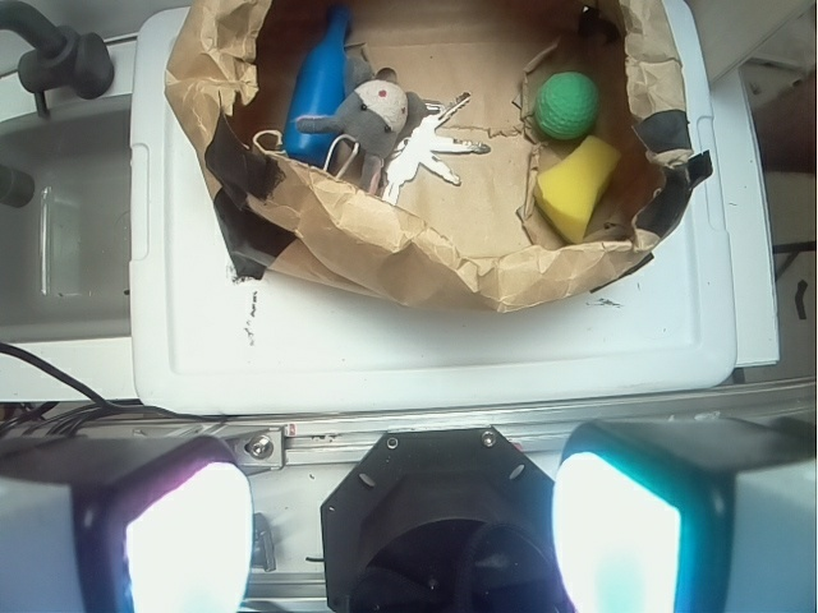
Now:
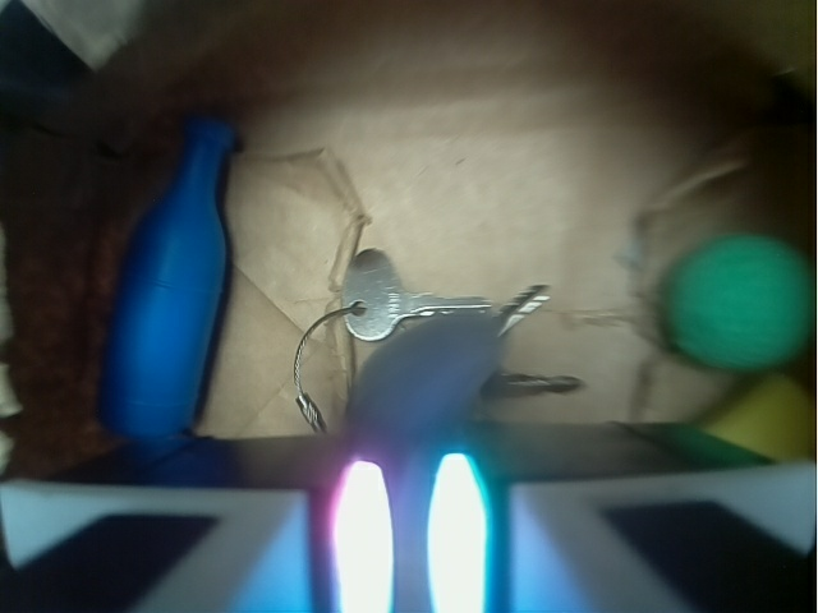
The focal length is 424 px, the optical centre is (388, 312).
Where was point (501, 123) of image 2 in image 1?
[451, 38]
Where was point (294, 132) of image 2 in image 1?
[347, 40]
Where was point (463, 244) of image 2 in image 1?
[435, 96]
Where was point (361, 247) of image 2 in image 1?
hidden
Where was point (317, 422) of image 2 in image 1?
hidden
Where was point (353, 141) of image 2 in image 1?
[377, 45]
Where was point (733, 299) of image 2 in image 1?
[559, 95]
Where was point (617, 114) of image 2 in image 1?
[507, 34]
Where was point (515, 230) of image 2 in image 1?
[461, 89]
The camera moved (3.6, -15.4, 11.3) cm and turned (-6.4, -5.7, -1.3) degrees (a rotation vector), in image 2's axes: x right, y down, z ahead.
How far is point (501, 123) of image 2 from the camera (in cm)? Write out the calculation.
Same point in image 1: (451, 38)
Lens distortion: too large to triangulate
Depth: about 14.1 cm
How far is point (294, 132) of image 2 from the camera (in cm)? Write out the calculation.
Same point in image 1: (347, 40)
Lens distortion: too large to triangulate
Depth: about 14.7 cm
